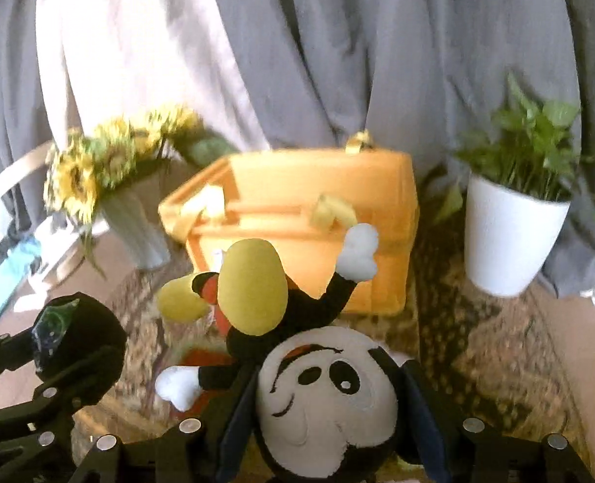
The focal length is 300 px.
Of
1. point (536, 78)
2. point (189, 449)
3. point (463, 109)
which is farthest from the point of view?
point (463, 109)

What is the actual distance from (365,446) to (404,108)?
0.402 metres

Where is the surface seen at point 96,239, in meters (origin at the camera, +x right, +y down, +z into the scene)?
(-0.529, -0.027, 0.668)

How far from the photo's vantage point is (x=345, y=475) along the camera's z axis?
6.4 cm

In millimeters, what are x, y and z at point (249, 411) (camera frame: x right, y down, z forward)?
(-16, 53, 83)

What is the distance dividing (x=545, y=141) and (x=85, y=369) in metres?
0.390

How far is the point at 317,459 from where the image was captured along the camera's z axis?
6.8 centimetres

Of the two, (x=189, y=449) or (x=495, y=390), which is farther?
(x=495, y=390)

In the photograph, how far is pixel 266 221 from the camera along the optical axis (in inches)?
11.95

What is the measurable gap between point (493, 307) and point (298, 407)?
0.335 metres

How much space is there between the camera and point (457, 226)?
17.31 inches

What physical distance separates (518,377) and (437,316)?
0.121 meters

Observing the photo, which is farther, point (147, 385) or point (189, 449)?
point (147, 385)

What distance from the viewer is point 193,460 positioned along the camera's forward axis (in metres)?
0.057

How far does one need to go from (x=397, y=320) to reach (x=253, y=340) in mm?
259

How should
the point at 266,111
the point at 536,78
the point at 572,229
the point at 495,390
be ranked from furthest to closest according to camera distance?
1. the point at 266,111
2. the point at 572,229
3. the point at 536,78
4. the point at 495,390

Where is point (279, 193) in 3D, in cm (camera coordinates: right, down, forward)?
(-2.9, -7.7, 47.3)

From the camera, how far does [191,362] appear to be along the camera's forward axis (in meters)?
0.234

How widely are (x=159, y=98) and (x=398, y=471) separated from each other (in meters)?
0.656

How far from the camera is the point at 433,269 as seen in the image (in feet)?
1.273

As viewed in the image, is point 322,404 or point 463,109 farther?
point 463,109

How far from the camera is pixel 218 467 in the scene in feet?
0.181

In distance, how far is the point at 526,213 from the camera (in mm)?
248
